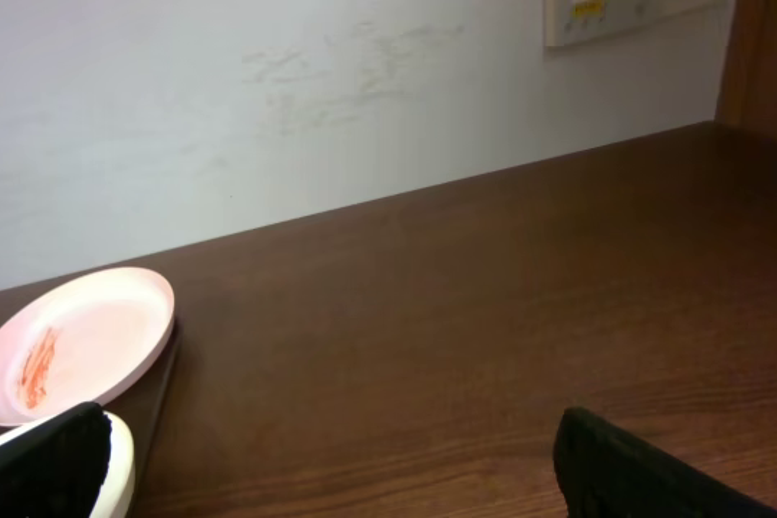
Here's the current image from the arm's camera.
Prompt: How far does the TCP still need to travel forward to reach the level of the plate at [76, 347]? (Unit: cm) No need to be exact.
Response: 29 cm more.

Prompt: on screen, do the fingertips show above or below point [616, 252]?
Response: The fingertips appear below point [616, 252] in the photo.

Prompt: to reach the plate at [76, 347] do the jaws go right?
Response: no

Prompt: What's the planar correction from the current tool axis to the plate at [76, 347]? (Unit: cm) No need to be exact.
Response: It's 24 cm to the left and 19 cm down in the gripper's frame.

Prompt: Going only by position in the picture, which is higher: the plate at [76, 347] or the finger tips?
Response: The plate at [76, 347] is higher in the picture.

